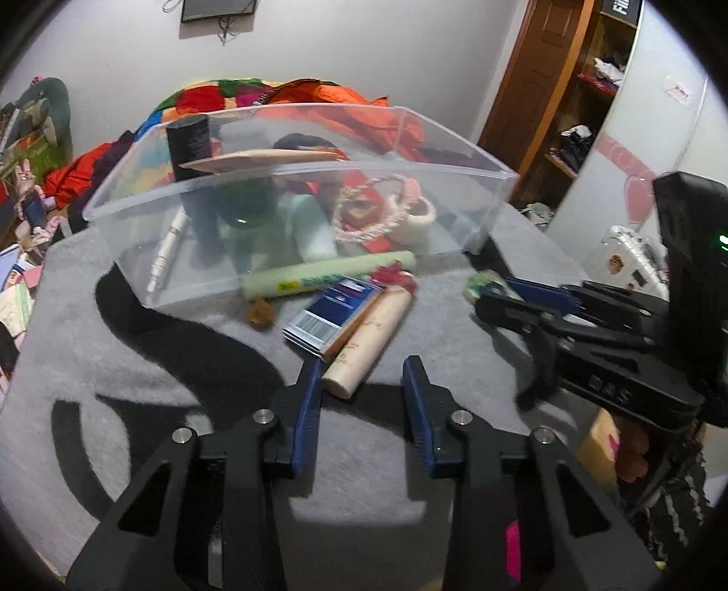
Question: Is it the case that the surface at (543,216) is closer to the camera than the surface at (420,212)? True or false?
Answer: false

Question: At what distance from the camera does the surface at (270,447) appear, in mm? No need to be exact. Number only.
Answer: 67

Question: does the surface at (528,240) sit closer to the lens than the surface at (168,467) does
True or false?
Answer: false

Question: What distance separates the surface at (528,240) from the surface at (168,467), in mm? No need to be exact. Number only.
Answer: 320

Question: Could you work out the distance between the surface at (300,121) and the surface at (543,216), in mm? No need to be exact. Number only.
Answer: 1574

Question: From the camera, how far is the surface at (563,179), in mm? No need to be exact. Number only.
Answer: 1169

